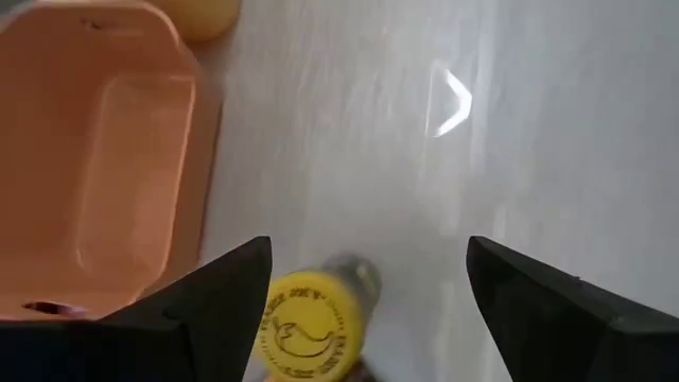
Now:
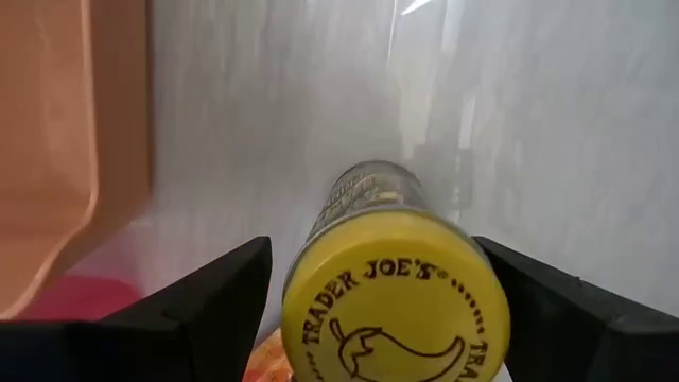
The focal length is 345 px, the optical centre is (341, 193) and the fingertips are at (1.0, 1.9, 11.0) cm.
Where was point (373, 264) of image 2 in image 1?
[293, 290]
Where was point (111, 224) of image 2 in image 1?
[169, 283]
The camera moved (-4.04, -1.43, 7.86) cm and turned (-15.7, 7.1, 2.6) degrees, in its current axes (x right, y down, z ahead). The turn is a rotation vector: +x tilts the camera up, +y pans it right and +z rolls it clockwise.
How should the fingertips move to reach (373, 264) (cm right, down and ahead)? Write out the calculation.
Same point in image 1: (293, 290)
Lens distortion: small
With the camera's turn undone = (293, 290) rotated by (15.7, -7.1, -2.6) degrees = (253, 197)
Parallax in x = 253 - 373 = -120 px
Pixels from centre = 253 - 341 = -88 px
Depth = (focal length × move right - pixels from centre × move ahead) / parallax = (345 × (-4.04) - (-88) × 7.86) / (-120) = (-1393.8 - (-691.68)) / (-120) = -702.12 / (-120) = 5.9 cm
Right of the camera = (x - centre x) × depth / focal length = (373 - 341) × 5.9 / 345 = 0.5 cm
Down from the camera = (y - centre y) × depth / focal length = (264 - 193) × 5.9 / 345 = 1.2 cm
Offset = (right, down, depth) - fingertips = (0.5, 1.2, 5.9) - (1.0, 1.9, 11.0) = (-0.5, -0.7, -5.1) cm
Between the fingers? no
